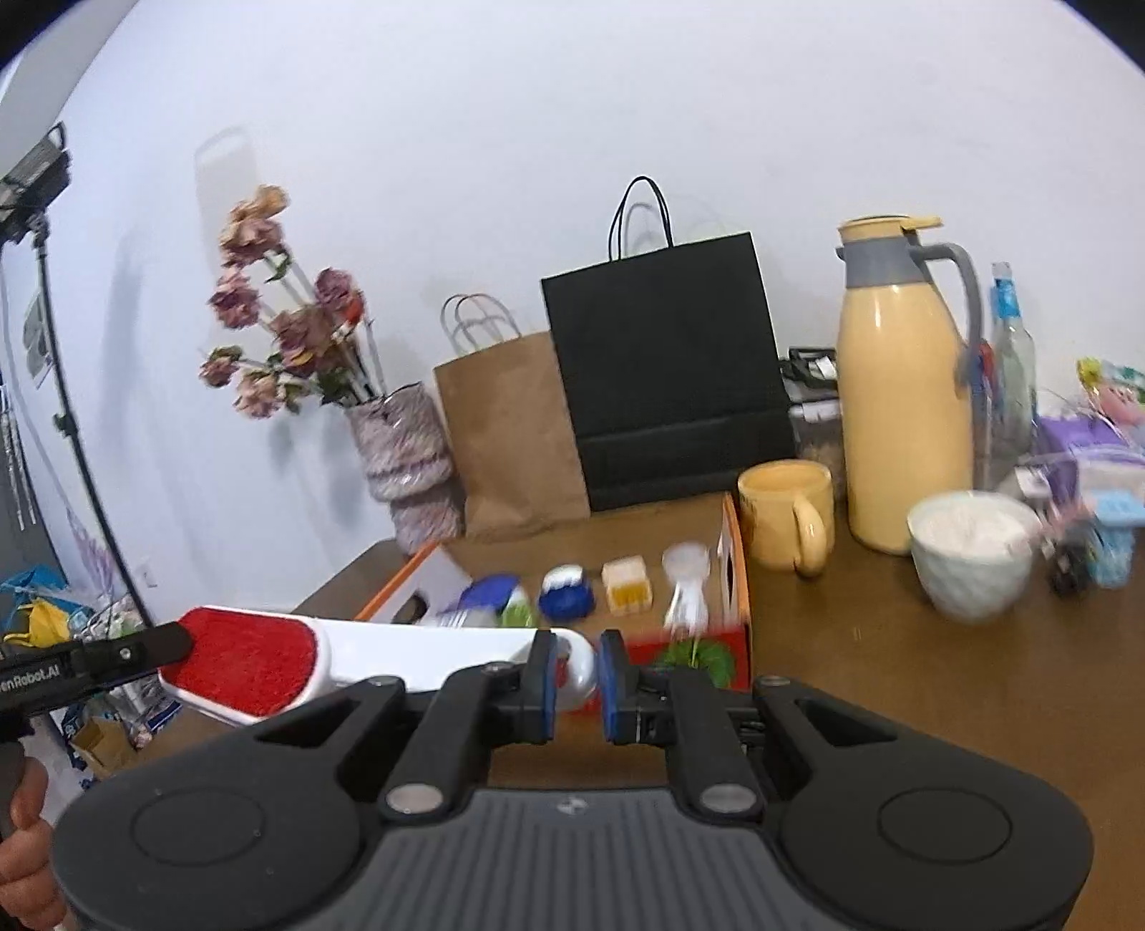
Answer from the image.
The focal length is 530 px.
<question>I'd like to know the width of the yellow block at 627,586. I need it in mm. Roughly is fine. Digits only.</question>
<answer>42</answer>
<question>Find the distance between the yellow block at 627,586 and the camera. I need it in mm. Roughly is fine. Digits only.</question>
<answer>474</answer>
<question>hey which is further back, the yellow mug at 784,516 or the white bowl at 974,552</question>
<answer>yellow mug</answer>
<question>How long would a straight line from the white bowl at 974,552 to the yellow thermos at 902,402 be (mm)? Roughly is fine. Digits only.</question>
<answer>151</answer>
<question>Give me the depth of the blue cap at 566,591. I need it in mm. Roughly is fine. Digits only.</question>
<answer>505</answer>
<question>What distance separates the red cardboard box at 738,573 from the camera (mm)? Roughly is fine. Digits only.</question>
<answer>361</answer>
